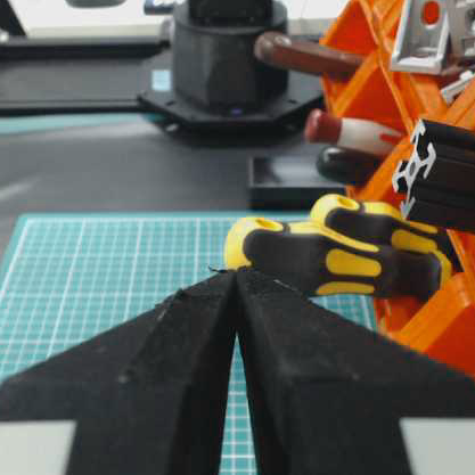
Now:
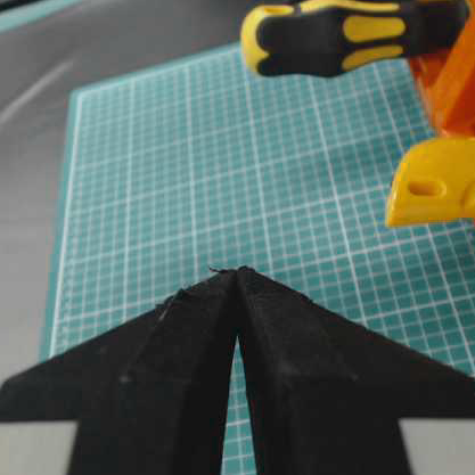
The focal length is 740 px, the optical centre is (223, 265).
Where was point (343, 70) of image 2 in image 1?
[316, 294]
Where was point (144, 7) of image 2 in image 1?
[112, 153]
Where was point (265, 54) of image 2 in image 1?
[248, 262]
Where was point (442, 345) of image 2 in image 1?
out of view
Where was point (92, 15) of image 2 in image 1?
[60, 146]
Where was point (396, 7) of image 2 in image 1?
[376, 249]
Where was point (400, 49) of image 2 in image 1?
[372, 289]
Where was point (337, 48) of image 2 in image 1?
[316, 275]
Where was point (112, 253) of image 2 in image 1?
hidden
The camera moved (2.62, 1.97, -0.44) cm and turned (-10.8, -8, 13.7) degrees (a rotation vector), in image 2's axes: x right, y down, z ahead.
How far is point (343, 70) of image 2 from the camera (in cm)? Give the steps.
Match in image 1: (316, 294)
Lens distortion: small
Without the rotation = (316, 294) rotated by (10.8, 8, -13.7) degrees = (412, 117)
Parallax in x = 412 − 343 = 69 px
Pixels from centre = 412 − 223 = 189 px
Depth = (focal length × move right − pixels from centre × move ahead) ÷ parallax = (740 × 2.62 − 189 × (-0.44)) ÷ 69 = (1938.8 − (-83.16)) ÷ 69 = 2021.96 ÷ 69 = 29.3 cm
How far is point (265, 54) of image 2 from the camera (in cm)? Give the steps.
Match in image 1: (248, 262)
Lens distortion: small
Without the rotation = (248, 262) rotated by (10.8, 8, -13.7) degrees = (335, 102)
Parallax in x = 335 − 265 = 70 px
Pixels from centre = 335 − 223 = 112 px
Depth = (focal length × move right − pixels from centre × move ahead) ÷ parallax = (740 × 2.62 − 112 × (-0.44)) ÷ 70 = (1938.8 − (-49.28)) ÷ 70 = 1988.08 ÷ 70 = 28.4 cm
